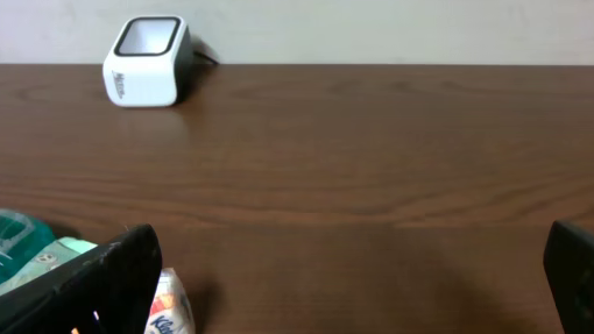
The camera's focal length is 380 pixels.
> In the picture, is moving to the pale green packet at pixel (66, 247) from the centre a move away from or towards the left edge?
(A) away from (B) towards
B
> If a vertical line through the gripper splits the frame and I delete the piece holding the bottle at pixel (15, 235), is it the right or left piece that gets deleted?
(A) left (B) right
A
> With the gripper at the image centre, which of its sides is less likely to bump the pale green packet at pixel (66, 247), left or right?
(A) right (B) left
A
